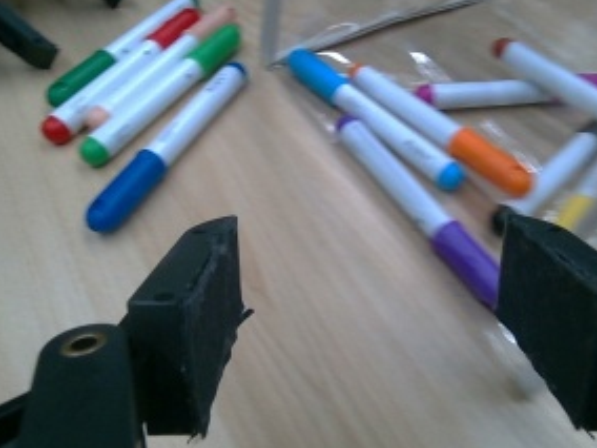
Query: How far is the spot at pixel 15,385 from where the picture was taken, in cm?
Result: It's 18.5cm away.
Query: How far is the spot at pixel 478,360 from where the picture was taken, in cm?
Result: It's 18.7cm away.
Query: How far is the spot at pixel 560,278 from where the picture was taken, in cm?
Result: It's 7.8cm away.
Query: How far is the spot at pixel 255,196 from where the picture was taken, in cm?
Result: It's 23.8cm away.
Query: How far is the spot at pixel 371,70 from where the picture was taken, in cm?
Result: It's 27.5cm away.
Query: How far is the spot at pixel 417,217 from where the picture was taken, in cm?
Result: It's 21.5cm away.
